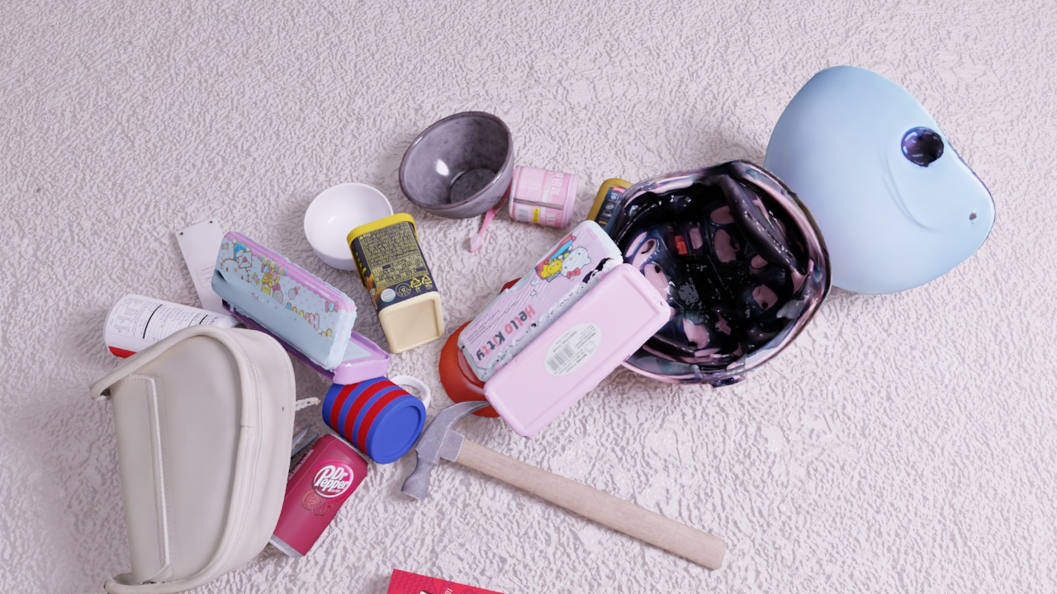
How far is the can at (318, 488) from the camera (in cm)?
75.4
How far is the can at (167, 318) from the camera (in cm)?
82.0
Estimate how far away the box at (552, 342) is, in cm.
76.6
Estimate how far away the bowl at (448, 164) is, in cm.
91.4
